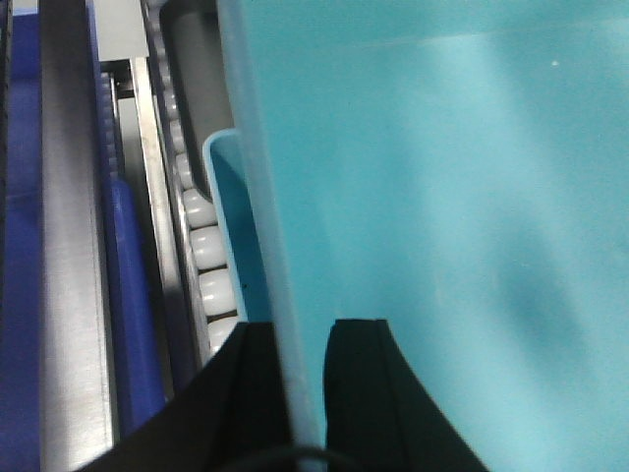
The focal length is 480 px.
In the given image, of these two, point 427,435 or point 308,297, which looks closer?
point 427,435

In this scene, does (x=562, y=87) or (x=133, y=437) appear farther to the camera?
(x=562, y=87)

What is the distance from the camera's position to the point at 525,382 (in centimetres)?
19.9

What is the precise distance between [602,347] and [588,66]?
0.129 metres

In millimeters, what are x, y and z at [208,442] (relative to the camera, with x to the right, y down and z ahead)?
(-13, 32, 68)

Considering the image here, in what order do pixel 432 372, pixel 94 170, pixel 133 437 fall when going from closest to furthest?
pixel 133 437 → pixel 432 372 → pixel 94 170

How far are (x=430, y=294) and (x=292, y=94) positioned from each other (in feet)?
0.346

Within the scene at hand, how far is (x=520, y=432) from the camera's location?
0.192 metres

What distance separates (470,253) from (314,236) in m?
0.067

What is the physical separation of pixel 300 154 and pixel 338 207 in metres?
0.029

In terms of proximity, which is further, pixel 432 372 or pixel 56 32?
pixel 56 32

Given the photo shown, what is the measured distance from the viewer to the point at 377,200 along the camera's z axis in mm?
208

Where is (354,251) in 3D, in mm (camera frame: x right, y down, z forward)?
(22, 16, 205)

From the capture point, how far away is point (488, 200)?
212 mm

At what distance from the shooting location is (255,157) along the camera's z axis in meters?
0.148

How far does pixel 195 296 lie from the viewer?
1.245ft

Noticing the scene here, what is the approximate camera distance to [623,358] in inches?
7.93

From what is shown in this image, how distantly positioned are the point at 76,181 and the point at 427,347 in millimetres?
262

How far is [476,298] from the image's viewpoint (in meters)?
0.206

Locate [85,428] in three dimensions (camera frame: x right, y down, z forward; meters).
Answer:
(-0.116, 0.113, 0.259)

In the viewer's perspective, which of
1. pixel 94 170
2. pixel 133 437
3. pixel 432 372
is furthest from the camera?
pixel 94 170

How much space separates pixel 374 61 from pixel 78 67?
0.280m

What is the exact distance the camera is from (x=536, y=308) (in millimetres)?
207
